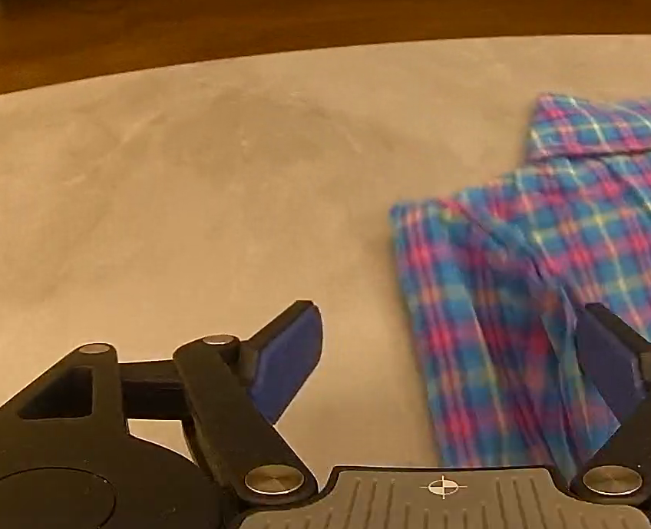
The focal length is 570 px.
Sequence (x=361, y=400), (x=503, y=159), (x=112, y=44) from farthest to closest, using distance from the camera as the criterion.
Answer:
(x=112, y=44) > (x=503, y=159) > (x=361, y=400)

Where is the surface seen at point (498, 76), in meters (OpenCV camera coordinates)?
(0.088, -0.097, 0.276)

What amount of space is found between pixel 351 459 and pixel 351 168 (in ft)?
0.403

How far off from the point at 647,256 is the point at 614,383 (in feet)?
0.429

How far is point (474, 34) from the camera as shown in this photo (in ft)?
3.513

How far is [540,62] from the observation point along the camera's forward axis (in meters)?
0.283

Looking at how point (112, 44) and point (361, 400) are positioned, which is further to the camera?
point (112, 44)

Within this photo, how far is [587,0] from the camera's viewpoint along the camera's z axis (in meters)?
1.154

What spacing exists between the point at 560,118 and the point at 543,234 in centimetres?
7.2

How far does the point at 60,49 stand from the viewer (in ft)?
3.546

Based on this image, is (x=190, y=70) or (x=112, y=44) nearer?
(x=190, y=70)

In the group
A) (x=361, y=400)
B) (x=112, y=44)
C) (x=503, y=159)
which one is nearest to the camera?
(x=361, y=400)

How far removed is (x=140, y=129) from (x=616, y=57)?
265 millimetres

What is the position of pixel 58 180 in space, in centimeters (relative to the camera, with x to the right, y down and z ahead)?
(-12.7, -3.5, 24.8)

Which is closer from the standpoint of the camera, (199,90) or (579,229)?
(579,229)

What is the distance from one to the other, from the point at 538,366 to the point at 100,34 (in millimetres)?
1187

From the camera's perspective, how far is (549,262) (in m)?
0.204

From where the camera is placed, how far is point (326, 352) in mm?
199

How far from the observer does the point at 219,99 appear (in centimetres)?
27.3

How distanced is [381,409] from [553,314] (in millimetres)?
67

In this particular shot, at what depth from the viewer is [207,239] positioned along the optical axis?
22.7 cm

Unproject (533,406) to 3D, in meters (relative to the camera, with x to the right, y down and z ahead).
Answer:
(0.065, 0.048, 0.174)

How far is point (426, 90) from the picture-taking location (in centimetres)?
27.1
